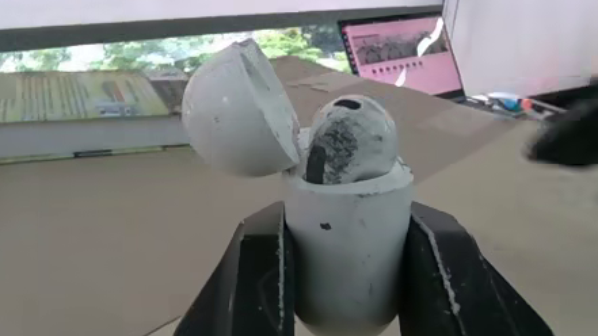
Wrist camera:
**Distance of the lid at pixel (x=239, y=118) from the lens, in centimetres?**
The camera is separated from the lid at pixel (x=239, y=118) by 7.7 centimetres.

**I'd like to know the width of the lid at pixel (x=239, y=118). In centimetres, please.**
The lid at pixel (x=239, y=118) has a width of 1.7 centimetres.

